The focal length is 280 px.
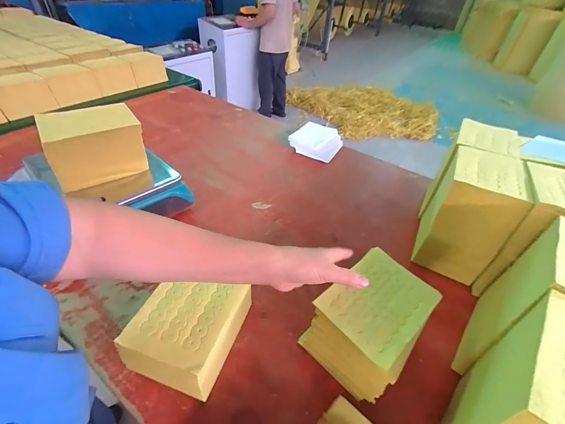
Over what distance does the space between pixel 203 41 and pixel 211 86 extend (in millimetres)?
373

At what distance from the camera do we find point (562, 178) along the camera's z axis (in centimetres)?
48.6

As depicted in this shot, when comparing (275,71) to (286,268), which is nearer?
(286,268)

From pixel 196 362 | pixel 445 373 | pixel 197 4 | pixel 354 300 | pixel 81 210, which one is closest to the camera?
pixel 81 210

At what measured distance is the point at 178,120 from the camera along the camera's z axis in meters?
1.021

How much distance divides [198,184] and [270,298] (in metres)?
0.426

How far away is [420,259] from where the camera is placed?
1.985 ft

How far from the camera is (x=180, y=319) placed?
375 millimetres

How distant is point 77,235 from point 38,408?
14.8 cm

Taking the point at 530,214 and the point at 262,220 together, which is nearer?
the point at 530,214

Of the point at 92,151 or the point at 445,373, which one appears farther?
the point at 92,151

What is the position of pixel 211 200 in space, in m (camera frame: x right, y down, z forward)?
(-0.182, -0.029, 0.720)

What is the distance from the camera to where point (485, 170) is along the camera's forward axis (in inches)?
20.02

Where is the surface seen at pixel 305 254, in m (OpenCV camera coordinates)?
(0.030, 0.055, 0.365)

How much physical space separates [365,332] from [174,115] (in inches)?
39.74

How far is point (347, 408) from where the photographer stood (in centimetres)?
37.1

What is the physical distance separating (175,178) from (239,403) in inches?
17.14

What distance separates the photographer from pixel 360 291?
40.5 centimetres

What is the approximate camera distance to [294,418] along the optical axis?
0.382 m

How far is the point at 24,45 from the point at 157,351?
146.7 cm

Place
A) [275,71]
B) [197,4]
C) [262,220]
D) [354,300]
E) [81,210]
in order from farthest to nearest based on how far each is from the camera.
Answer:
1. [275,71]
2. [197,4]
3. [262,220]
4. [354,300]
5. [81,210]

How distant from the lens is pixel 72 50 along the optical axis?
1162mm

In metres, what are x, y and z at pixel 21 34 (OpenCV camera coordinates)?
(-1.129, -0.770, 1.210)
